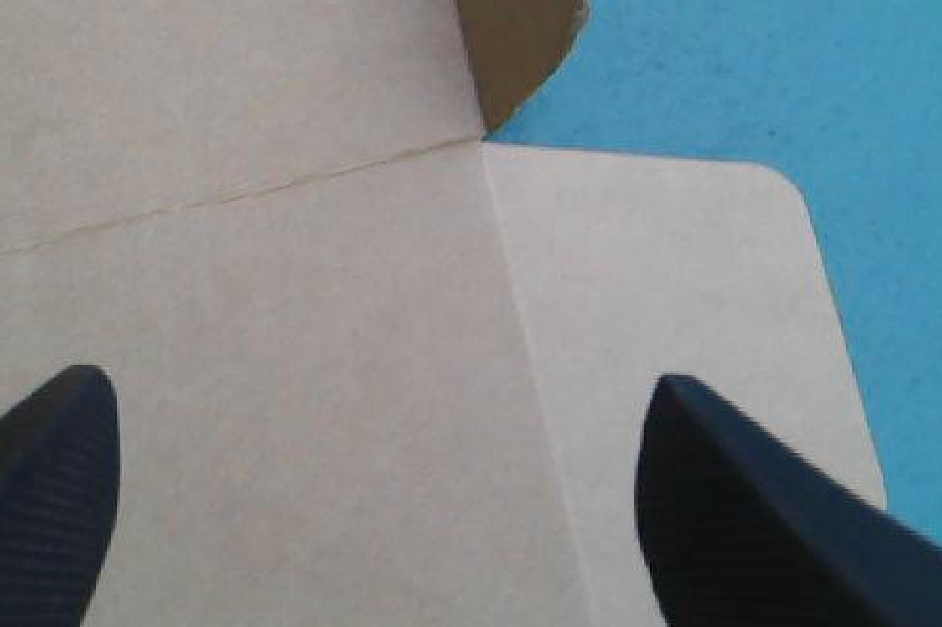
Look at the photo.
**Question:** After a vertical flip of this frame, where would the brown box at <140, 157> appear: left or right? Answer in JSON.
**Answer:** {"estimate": "left"}

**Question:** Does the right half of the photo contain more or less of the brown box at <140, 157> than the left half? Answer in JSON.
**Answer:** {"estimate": "less"}

